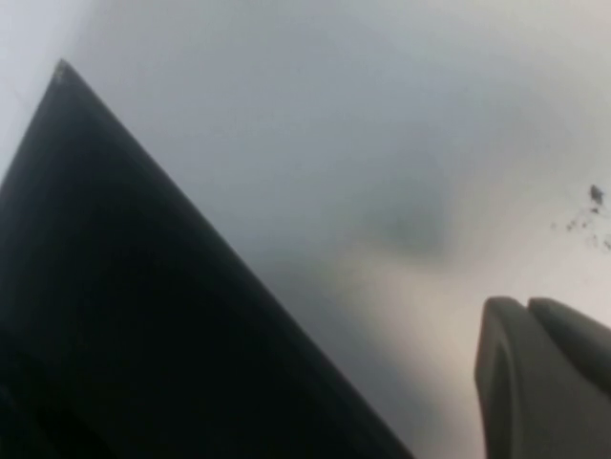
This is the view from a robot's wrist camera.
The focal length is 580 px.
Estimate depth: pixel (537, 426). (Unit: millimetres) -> 76 mm, roughly.
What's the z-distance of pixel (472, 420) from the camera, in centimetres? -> Somewhere near 15.7 cm.
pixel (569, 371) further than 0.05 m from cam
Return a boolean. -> true
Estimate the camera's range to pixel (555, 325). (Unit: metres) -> It's 0.106 m away.
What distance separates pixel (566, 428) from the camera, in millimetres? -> Estimated at 75 mm.
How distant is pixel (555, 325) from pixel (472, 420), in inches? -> About 2.4 in apart.
